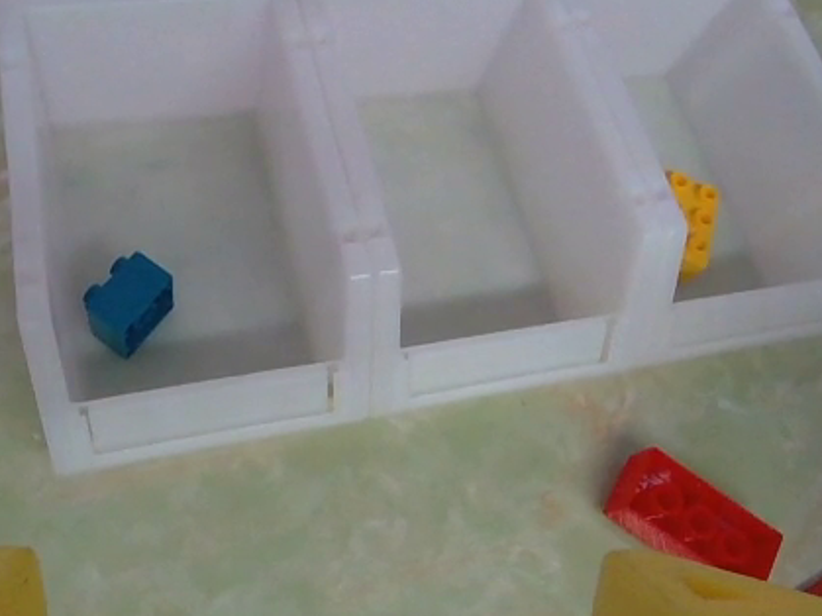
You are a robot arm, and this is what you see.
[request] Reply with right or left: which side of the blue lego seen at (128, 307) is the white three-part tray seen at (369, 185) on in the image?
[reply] right
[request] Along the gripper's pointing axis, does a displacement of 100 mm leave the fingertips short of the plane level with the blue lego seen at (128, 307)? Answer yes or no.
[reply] yes
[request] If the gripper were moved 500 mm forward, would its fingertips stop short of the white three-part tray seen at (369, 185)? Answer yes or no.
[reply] no
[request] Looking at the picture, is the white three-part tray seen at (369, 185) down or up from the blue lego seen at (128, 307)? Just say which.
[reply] up
